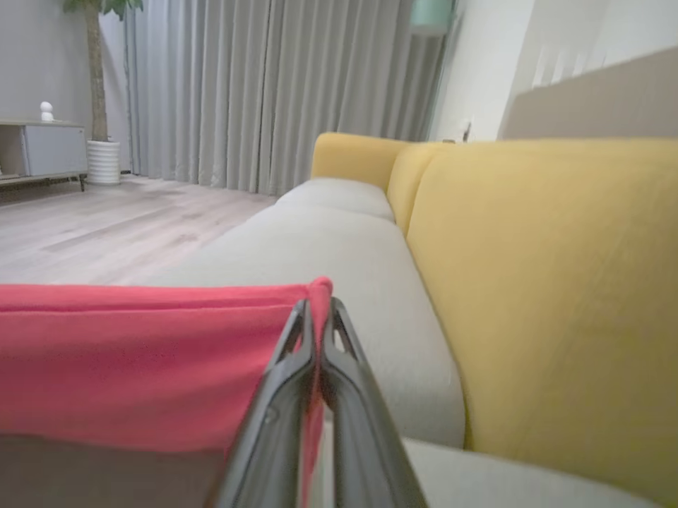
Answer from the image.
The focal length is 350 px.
Input: distance camera pixel (246, 92)
In m, please. Leave out the unit.
Output: 3.34
Input: How far away from the viewer does pixel (58, 59) sit? In m, please. Leave out the unit.
Output: 2.56
Input: How far from the camera would you say pixel (54, 250) is? In m, please. Leave out the unit.
Output: 1.49
Input: What distance is pixel (140, 197) from the camera at? In m, please. Leave out the unit.
Output: 2.67
